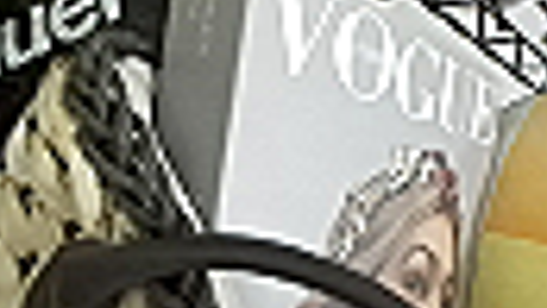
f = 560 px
Euclidean point 330,116–point 298,53 (meters): 0.024
Euclidean point 367,72–point 430,135 (meters): 0.042
distance from camera to point 355,135 (meters): 0.206
lens-to-point 330,116 distance (meters): 0.199
depth reading for point 367,72 (meters): 0.213
distance from camera to point 430,135 (meters): 0.231
point 336,116 observed depth (meters): 0.201
